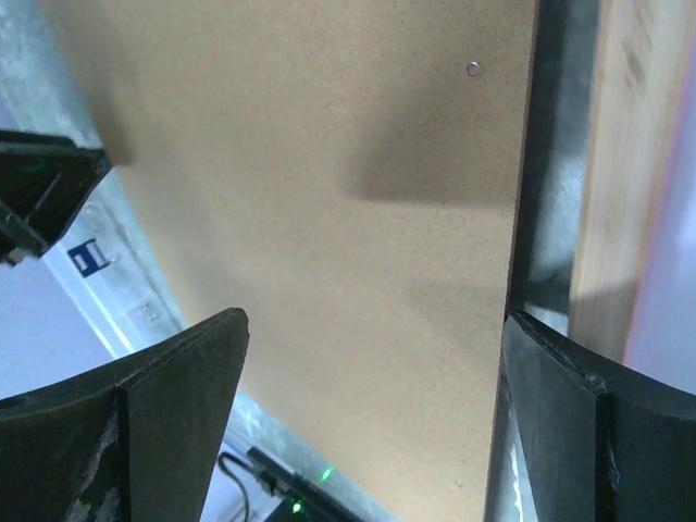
> Now determine: point column 215, row 324 or point column 317, row 161, which is farther from the camera?
Point column 317, row 161 is further away.
> how far past point column 679, row 183 is point column 50, row 195, depth-wise
Point column 50, row 195 sits 21.6 cm further back.
> Give the depth of point column 430, row 78 relative to the camera.
It's roughly 12.7 cm from the lens.
> In terms of distance from the camera, does point column 37, row 128 exceed point column 672, row 488? Reply YES or NO.
YES.
